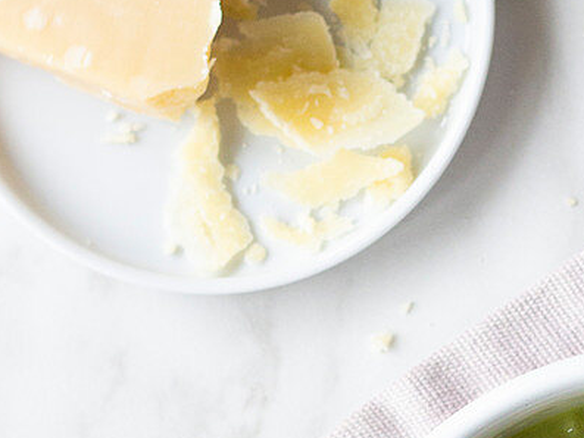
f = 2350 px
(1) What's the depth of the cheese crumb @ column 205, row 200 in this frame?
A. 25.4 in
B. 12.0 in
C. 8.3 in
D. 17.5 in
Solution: A.
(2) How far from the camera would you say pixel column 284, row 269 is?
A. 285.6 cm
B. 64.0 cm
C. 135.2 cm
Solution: B.
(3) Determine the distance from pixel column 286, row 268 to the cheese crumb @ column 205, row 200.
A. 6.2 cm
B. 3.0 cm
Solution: B.
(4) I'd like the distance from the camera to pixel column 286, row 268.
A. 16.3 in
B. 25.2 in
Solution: B.
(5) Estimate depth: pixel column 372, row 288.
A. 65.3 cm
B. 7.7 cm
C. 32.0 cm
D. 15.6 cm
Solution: A.
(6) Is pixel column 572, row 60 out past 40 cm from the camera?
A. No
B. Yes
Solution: B.
